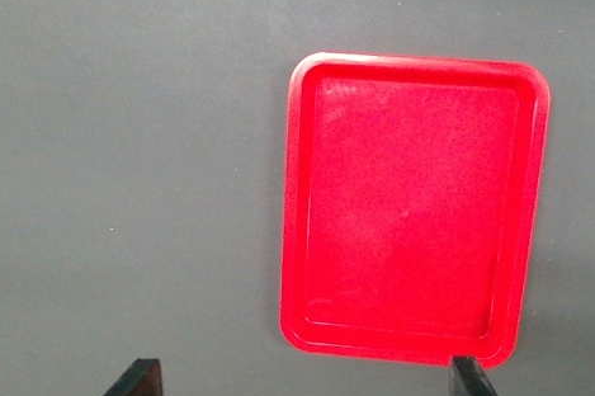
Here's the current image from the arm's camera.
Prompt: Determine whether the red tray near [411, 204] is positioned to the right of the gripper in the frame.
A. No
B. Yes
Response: B

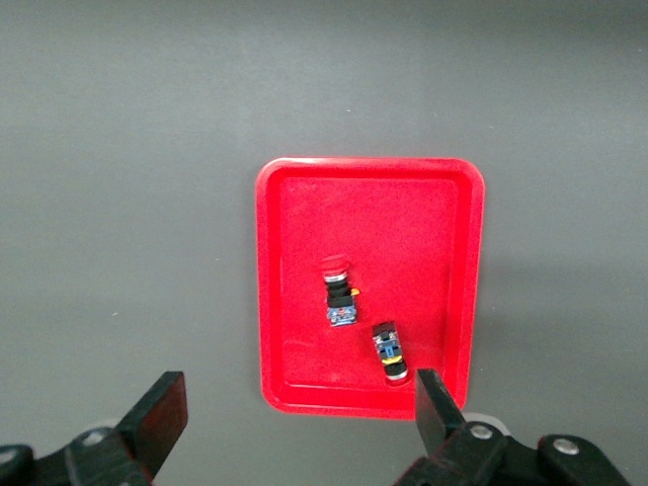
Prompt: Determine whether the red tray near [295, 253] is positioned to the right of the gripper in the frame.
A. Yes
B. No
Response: B

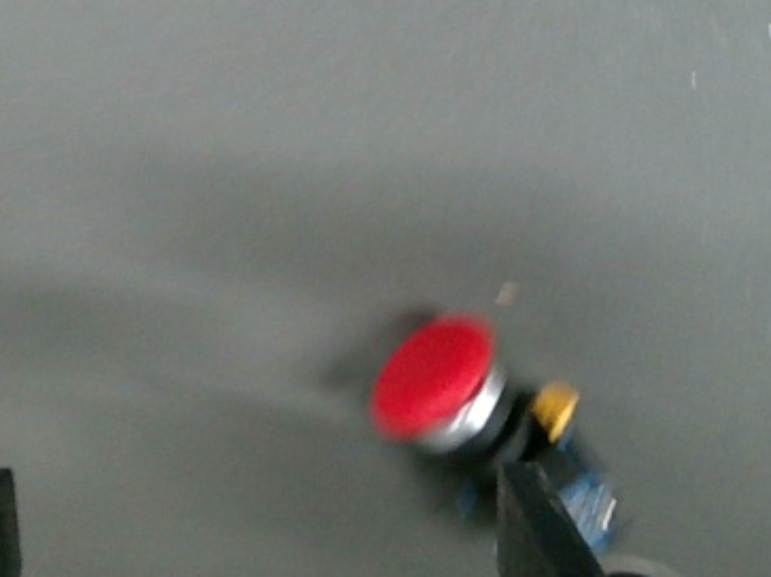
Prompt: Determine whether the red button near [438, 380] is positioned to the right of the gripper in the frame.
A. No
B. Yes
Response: B

